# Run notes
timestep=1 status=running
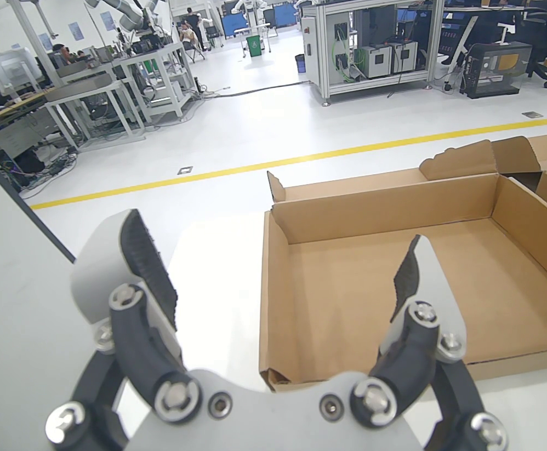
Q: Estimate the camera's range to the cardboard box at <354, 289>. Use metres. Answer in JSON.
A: {"answer_m": 0.31}
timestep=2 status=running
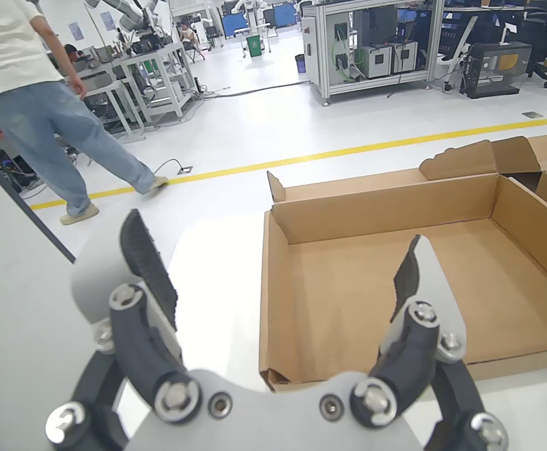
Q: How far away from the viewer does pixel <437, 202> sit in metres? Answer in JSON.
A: {"answer_m": 0.36}
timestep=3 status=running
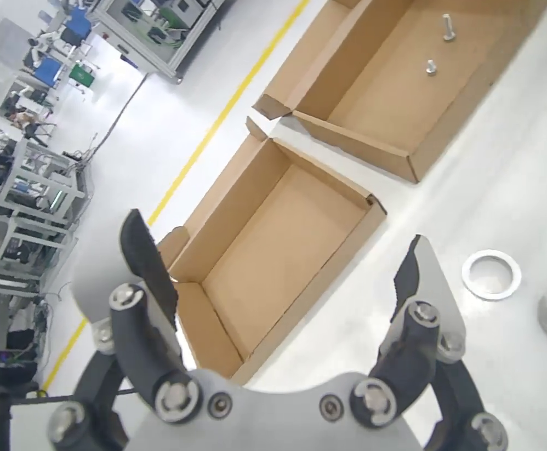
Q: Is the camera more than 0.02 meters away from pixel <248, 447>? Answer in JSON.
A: {"answer": true}
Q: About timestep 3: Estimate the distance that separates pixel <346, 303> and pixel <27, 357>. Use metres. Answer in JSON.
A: {"answer_m": 4.06}
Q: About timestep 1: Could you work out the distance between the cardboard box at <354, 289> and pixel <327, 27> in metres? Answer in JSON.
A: {"answer_m": 3.02}
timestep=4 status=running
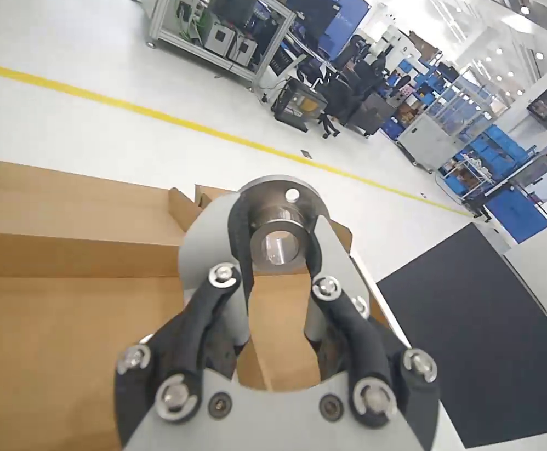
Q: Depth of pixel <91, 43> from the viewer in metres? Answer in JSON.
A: {"answer_m": 1.96}
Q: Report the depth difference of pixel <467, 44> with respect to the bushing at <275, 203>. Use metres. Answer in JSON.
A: {"answer_m": 5.91}
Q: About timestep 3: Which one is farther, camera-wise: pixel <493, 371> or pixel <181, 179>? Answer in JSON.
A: {"answer": "pixel <181, 179>"}
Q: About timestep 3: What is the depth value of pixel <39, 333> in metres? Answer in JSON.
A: {"answer_m": 2.96}
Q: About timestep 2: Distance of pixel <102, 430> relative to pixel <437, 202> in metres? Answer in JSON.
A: {"answer_m": 0.41}
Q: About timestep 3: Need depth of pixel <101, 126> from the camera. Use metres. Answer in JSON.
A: {"answer_m": 3.91}
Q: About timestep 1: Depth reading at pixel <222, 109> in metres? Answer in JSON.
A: {"answer_m": 3.42}
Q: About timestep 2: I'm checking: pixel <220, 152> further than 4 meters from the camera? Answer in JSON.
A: {"answer": false}
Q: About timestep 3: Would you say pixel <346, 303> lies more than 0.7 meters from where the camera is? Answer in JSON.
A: {"answer": false}
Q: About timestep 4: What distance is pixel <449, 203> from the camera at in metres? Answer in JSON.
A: {"answer_m": 5.21}
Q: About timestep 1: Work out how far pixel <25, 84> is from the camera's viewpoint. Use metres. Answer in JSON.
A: {"answer_m": 3.00}
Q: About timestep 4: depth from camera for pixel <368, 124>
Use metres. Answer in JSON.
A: {"answer_m": 4.47}
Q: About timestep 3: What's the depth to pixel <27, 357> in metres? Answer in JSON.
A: {"answer_m": 2.81}
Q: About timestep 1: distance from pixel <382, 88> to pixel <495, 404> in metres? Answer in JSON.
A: {"answer_m": 3.48}
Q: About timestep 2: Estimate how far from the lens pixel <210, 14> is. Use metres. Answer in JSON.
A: {"answer_m": 5.58}
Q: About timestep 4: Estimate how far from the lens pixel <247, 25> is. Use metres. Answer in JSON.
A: {"answer_m": 3.03}
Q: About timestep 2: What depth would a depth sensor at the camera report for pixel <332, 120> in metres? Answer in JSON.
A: {"answer_m": 2.60}
